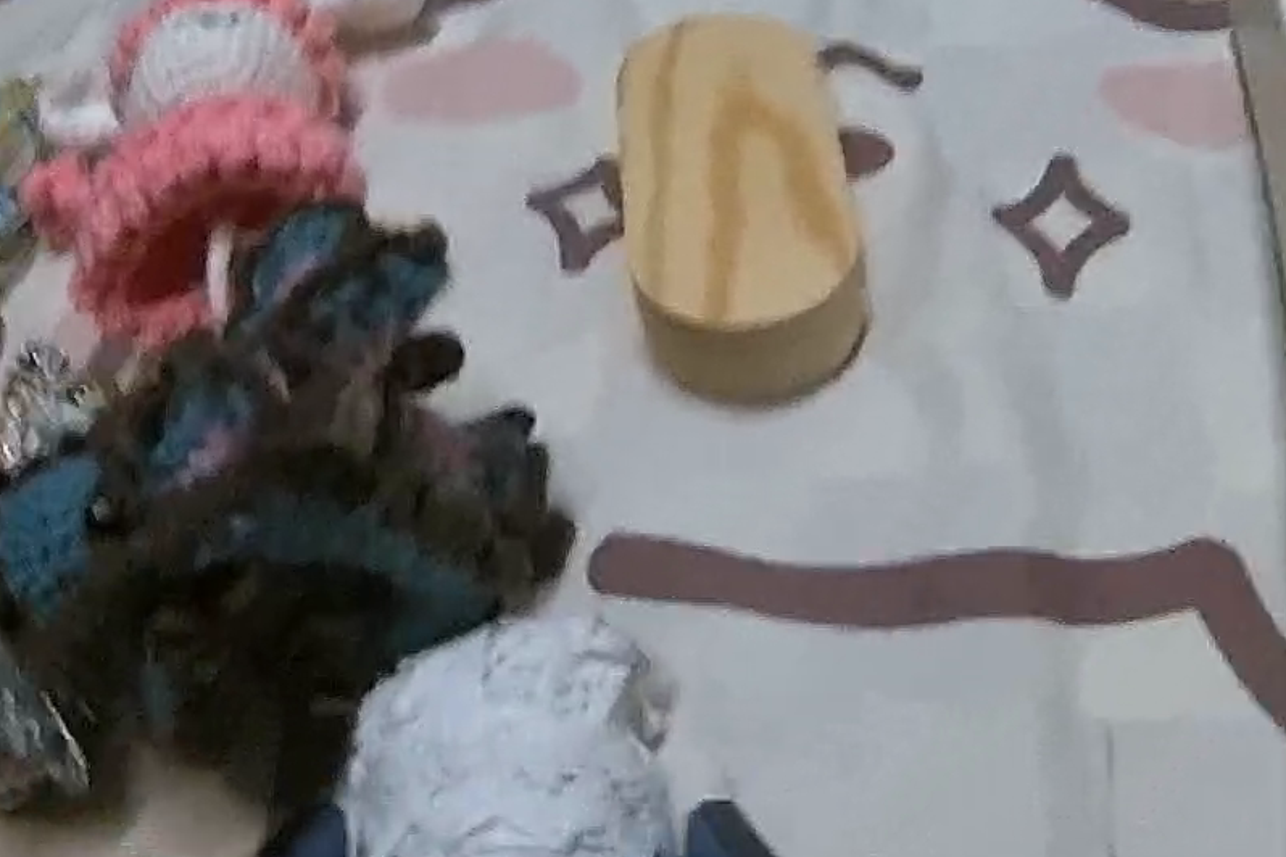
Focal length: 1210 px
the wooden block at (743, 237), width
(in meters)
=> My estimate is 0.043 meters.
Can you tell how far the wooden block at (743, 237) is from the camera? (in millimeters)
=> Somewhere near 215 millimeters.
